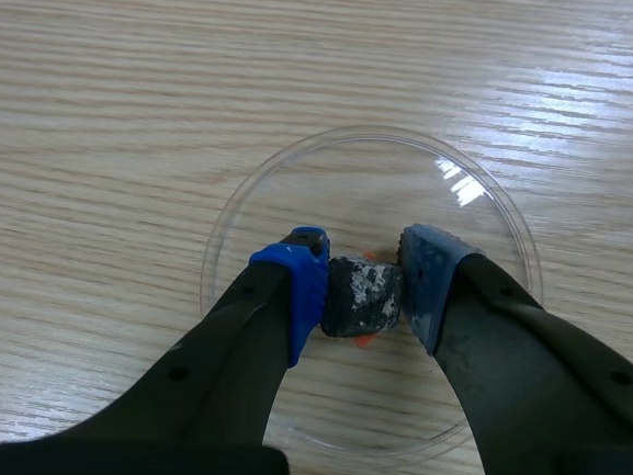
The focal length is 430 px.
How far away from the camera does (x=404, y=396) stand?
4.82 inches

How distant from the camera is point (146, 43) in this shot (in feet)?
0.457

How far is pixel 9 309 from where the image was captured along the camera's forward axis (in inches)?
5.38

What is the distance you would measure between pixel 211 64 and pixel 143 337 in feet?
0.286

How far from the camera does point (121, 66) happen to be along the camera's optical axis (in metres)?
0.139

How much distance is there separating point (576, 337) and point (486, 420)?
1.23 inches

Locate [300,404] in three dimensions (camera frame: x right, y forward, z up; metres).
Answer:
(-0.005, 0.125, -0.049)

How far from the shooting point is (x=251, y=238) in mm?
131

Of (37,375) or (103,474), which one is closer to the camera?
(103,474)

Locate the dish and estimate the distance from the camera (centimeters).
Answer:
(238, 214), 13.2 centimeters

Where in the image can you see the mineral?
(359, 297)

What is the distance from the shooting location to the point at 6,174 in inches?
5.52

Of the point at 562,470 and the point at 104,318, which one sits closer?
the point at 562,470

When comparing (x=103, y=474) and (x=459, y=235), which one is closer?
(x=103, y=474)

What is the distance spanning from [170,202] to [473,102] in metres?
0.096

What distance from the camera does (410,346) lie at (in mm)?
123

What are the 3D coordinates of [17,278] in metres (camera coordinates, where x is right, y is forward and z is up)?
(-0.095, 0.137, -0.013)

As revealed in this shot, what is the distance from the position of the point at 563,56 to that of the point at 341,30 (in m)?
0.066

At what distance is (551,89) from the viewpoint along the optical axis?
125mm
